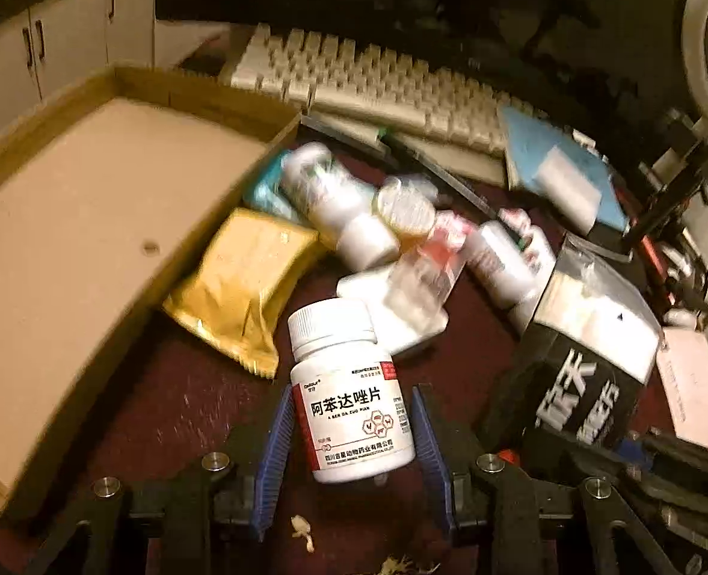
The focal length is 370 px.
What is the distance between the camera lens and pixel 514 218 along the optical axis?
0.279m

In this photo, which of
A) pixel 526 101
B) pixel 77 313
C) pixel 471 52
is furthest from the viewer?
pixel 526 101

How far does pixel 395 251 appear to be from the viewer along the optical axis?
20.0 centimetres

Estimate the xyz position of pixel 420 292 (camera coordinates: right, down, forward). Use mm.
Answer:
(35, 2, 194)

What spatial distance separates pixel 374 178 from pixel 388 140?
4.3 centimetres

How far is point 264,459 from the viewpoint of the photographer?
80mm

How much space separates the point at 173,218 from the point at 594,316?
0.231m

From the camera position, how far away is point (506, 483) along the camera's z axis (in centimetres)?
6.8

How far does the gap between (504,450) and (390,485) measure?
57 millimetres

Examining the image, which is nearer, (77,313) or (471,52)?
(77,313)

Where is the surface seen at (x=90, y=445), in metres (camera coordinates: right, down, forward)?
(-0.122, 0.071, 0.128)

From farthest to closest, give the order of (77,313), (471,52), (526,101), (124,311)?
(526,101)
(471,52)
(77,313)
(124,311)

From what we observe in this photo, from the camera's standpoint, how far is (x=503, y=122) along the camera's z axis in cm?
34.6

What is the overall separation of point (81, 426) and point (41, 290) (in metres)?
0.085

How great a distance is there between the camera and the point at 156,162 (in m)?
0.235

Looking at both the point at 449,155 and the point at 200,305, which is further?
the point at 449,155

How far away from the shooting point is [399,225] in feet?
0.669

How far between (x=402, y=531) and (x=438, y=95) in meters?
0.375

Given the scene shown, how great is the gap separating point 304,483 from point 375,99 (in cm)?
30.9

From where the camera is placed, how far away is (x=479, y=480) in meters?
0.072

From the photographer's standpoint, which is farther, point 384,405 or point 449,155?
point 449,155

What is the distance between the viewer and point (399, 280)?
19.6 cm

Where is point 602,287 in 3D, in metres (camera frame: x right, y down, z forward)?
(0.104, -0.001, 0.130)
